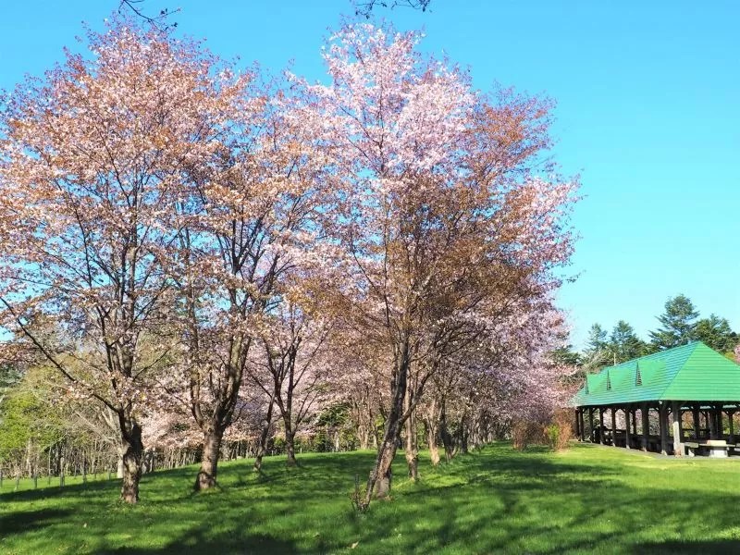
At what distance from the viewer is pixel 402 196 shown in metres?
15.2

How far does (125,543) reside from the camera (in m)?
11.2

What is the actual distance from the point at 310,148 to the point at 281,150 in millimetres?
1010

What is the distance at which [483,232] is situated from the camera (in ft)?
53.3

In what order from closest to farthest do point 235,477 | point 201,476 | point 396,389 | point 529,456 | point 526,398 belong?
point 396,389 < point 201,476 < point 235,477 < point 529,456 < point 526,398

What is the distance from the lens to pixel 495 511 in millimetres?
13062

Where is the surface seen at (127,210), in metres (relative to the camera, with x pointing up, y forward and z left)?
(1.65, 15.61, 5.96)

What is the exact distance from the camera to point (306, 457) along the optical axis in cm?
3594

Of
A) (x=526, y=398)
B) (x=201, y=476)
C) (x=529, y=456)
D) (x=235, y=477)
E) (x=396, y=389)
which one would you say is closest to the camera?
(x=396, y=389)

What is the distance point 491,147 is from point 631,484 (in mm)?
10045

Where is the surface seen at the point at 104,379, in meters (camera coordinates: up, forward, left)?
(-2.52, 15.66, 6.53)

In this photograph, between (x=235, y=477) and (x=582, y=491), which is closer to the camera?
(x=582, y=491)

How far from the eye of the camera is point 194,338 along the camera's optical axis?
18.0 m

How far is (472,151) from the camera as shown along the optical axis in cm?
1695

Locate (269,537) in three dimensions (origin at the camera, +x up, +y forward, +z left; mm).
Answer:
(-4688, 11445, 1807)

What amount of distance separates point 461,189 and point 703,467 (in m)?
15.8

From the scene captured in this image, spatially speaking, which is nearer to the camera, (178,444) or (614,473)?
(614,473)

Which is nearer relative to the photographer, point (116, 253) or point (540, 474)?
point (116, 253)

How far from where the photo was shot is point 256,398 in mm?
41719

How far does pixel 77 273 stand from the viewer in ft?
55.0

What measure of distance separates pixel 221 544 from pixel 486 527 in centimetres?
467

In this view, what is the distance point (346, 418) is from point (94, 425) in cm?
2941

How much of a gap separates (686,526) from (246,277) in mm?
14516
